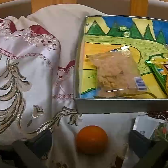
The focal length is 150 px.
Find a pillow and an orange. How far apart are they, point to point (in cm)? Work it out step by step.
Pillow: at (65, 22), depth ≈ 29.9 cm
Orange: at (91, 142), depth ≈ 14.7 cm
Difference in the image plane ≈ 21.6 cm
Depth difference = 29.9 - 14.7 = 15.2 cm
Straight-line distance = √(difference in the image plane² + depth difference²) = √(21.6² + 15.2²) = 26.4 cm
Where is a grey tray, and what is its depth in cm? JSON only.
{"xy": [150, 104], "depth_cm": 18.7}
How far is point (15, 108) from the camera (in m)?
0.14
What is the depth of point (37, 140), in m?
0.11
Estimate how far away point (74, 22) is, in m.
0.31
